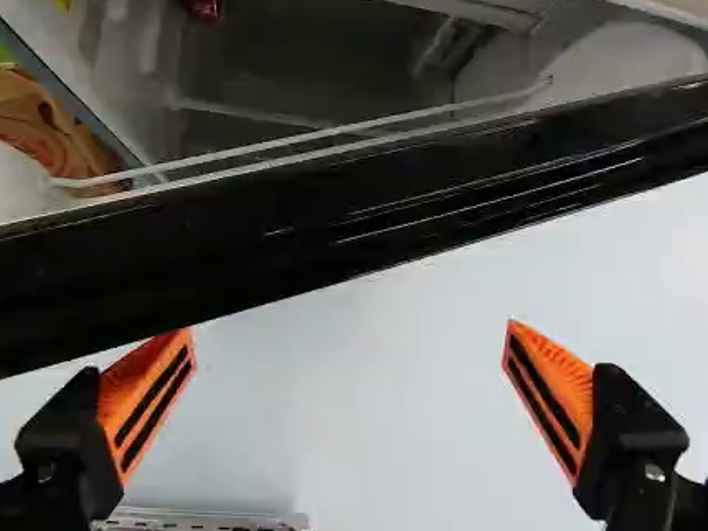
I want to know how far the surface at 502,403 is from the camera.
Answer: It's 99.3 centimeters away.
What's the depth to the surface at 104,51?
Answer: 30.7 centimeters or so.
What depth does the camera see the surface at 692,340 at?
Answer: Around 113.4 centimeters.
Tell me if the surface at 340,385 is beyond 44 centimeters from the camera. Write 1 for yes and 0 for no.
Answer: 1
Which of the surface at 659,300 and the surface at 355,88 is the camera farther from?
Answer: Looks like the surface at 659,300.
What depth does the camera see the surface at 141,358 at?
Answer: Its depth is about 14.7 centimeters.
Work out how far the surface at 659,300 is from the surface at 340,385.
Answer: My estimate is 92.6 centimeters.
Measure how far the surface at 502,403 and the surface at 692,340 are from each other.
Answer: 62.3 centimeters
